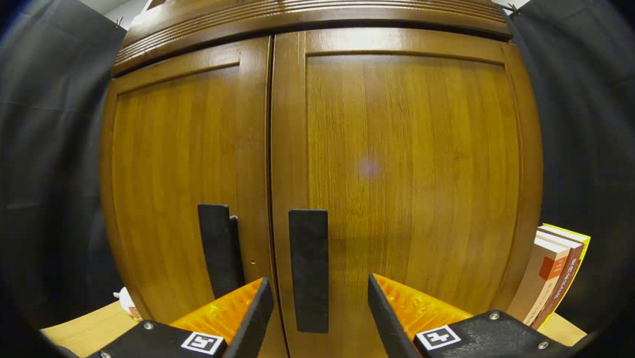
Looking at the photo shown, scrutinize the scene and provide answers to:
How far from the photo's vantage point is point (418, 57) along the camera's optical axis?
0.194 meters

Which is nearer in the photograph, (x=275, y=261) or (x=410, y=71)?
(x=410, y=71)

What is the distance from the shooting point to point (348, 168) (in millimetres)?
215

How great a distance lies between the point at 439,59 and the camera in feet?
0.624

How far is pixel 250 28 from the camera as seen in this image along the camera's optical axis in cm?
21.0

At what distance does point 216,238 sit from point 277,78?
18.1cm

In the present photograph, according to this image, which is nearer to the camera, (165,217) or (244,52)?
(244,52)

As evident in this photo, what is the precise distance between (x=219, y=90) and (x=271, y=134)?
84 mm

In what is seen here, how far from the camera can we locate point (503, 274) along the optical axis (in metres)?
0.193

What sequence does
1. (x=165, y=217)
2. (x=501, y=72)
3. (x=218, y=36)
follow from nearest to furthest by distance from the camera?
(x=501, y=72) → (x=218, y=36) → (x=165, y=217)

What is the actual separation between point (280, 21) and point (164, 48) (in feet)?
0.545

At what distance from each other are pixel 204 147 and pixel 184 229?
111 mm

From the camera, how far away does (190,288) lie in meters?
0.251

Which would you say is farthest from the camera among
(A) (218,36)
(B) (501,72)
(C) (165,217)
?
(C) (165,217)

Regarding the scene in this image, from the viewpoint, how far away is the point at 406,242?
0.213 metres

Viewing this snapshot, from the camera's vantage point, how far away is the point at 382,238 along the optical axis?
216mm

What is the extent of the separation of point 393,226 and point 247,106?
0.635 feet

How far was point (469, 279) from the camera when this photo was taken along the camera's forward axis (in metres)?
0.202

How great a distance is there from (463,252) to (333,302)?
14.9cm

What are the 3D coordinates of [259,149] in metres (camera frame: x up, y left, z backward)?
(0.032, 0.056, -0.223)

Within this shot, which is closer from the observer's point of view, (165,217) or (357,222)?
(357,222)

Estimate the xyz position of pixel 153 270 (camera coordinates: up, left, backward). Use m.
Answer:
(-0.153, 0.234, -0.261)

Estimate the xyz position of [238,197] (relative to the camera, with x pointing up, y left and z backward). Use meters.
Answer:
(-0.022, 0.079, -0.229)
